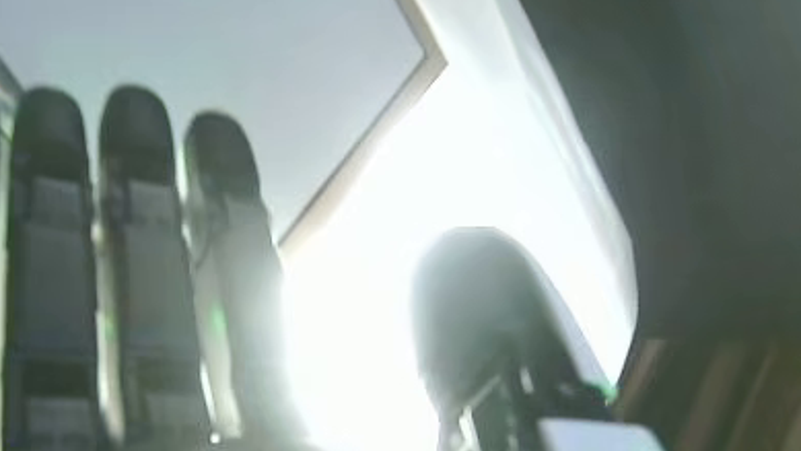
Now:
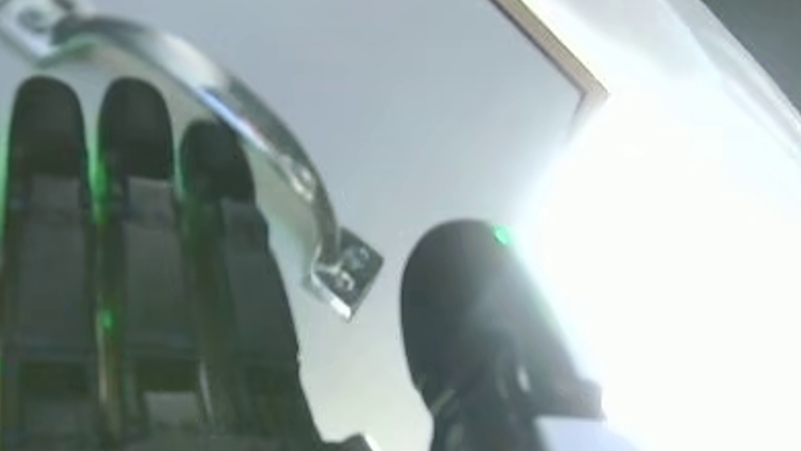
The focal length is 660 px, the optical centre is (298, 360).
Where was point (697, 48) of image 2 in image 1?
[513, 53]
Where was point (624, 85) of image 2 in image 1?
[447, 71]
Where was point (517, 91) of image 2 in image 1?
[365, 33]
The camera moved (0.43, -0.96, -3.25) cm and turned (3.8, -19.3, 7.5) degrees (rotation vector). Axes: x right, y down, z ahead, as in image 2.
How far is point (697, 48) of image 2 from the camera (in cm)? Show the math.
In image 1: (513, 53)
Lens distortion: too large to triangulate
Depth by eye ≈ 56.2 cm
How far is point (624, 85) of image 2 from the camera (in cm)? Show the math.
In image 1: (447, 71)
Lens distortion: too large to triangulate
Depth by eye ≈ 54.4 cm
